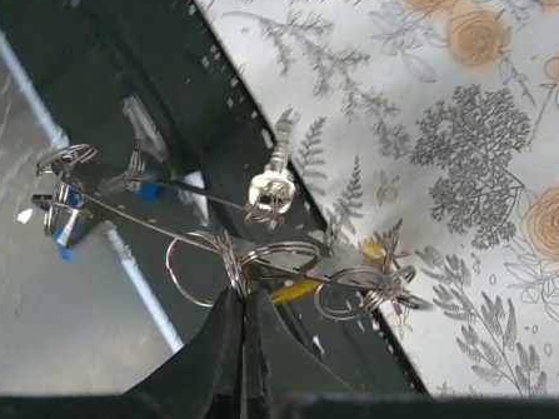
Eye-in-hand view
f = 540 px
Question: What's farther from the viewpoint: the spot at [105, 402] or the spot at [519, 370]?
Answer: The spot at [519, 370].

Question: How much farther into the scene does the spot at [525, 388] lie than the spot at [459, 404]? [cm]
Answer: 26.9 cm.

Question: Based on this photo, what's the distance between the spot at [18, 108] and the spot at [459, 404]? [cm]
Answer: 38.3 cm.

Question: Report the depth value at the spot at [68, 272]. [cm]
Answer: 36.5 cm.

Question: Can you tell if the spot at [78, 124] is more than 16 cm away from the camera? Reply YES or NO.
Answer: YES.

Question: Camera distance of the spot at [18, 108]? [cm]
Answer: 35.7 cm.

